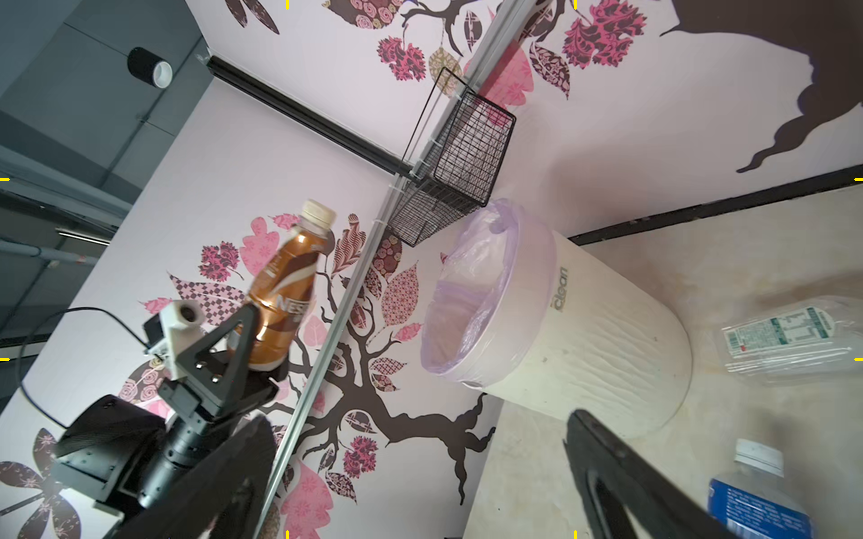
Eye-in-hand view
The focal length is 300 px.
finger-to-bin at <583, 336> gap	12.7 inches
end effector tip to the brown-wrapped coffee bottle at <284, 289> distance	9.7 inches
